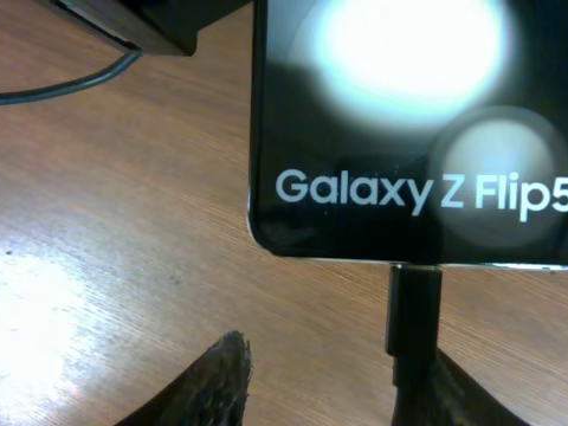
For a straight-on approach to the phone located at (431,108), shift the end effector 2.1 cm right and 5.8 cm up.
Moving straight along its axis, the tool tip reaches the level of the phone located at (431,108) after 0.8 cm.
